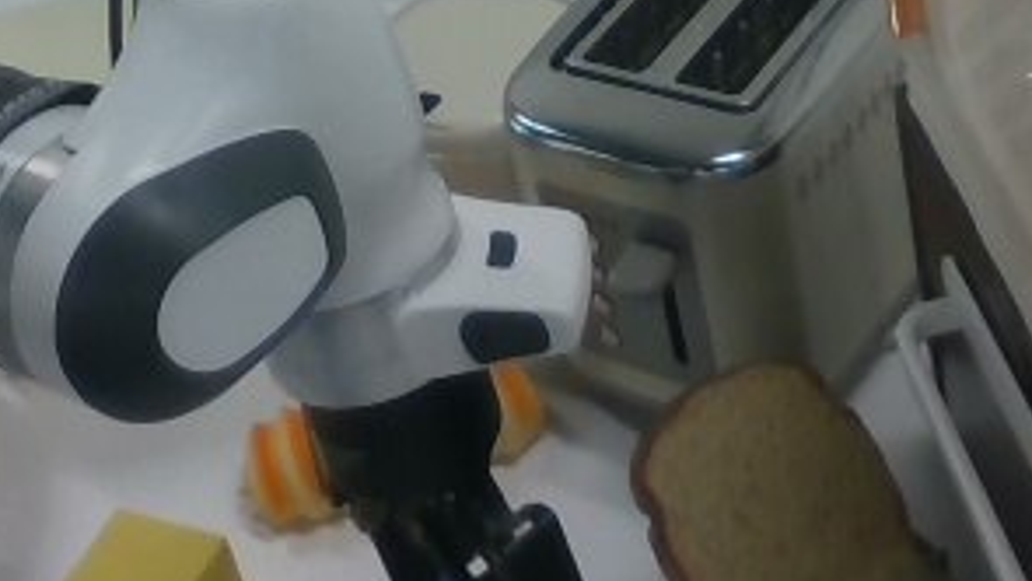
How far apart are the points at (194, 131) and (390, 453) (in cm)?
17.8
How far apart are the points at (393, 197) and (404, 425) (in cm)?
9.8
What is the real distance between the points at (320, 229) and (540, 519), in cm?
17.2
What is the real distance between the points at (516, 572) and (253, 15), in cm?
24.9
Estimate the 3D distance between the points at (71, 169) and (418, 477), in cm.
20.5
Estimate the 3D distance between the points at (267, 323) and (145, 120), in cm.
7.9
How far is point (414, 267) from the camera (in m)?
0.769
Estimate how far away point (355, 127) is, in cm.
73.4
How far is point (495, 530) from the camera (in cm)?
81.2
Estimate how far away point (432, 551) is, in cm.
83.7
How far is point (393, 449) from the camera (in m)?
0.801
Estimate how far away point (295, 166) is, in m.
0.709
